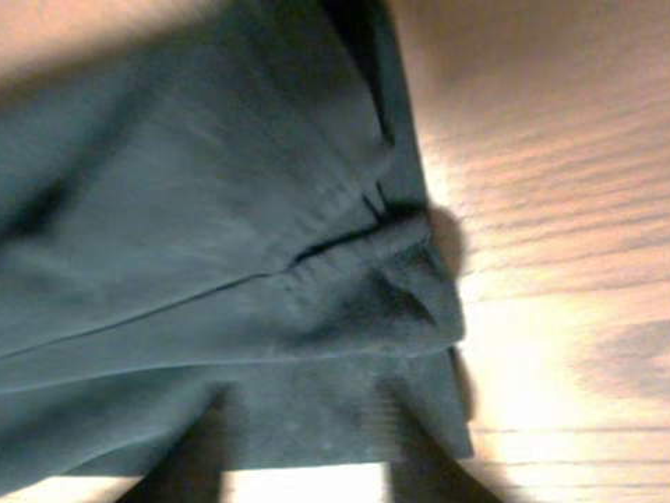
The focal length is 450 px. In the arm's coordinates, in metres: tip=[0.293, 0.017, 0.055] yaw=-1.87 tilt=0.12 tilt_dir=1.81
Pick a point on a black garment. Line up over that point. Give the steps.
Black garment: at (148, 242)
Spot straight below the gripper: (323, 258)
Error right in the picture ≈ -0.061 m
Error up in the picture ≈ 0.002 m
Picture right, in the arm's axes = (cos(yaw), sin(yaw)) = (cos(-1.87), sin(-1.87)) = (-0.295, -0.956)
Picture up, in the arm's axes = (-sin(yaw), cos(yaw)) = (0.956, -0.295)
Move = error right × picture right + error up × picture up = -0.061 × (-0.295, -0.956) + 0.002 × (0.956, -0.295) = (0.020, 0.058) m
New position = tip + move = (0.293, 0.017) + (0.020, 0.058) = (0.313, 0.075) m
Distance to move = √(0.020² + 0.058²) = 0.061 m
Lined up to begin with (within 0.02 m)? 0.061 ≥ 0.02, so no
